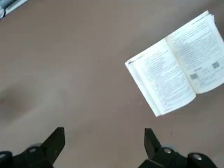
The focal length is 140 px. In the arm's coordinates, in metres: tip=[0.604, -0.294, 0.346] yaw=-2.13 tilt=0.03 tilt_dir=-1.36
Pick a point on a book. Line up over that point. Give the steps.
Book: pixel (178, 84)
Spot straight below the gripper: (110, 89)
Error right in the picture: about 0.236 m
Error up in the picture: about 0.022 m
Picture right, in the arm's axes = (cos(yaw), sin(yaw)) = (cos(-2.13), sin(-2.13)) = (-0.531, -0.848)
Picture up, in the arm's axes = (-sin(yaw), cos(yaw)) = (0.848, -0.531)
Move = error right * picture right + error up * picture up = 0.236 * (-0.531, -0.848) + 0.022 * (0.848, -0.531) = (-0.107, -0.212) m
Target = tip + move = (0.604, -0.294) + (-0.107, -0.212) = (0.497, -0.506) m
Distance to move = sqrt((-0.107)^2 + (-0.212)^2) = 0.237 m
Lined up before moving (within 0.02 m)? 0.237 >= 0.02, so no
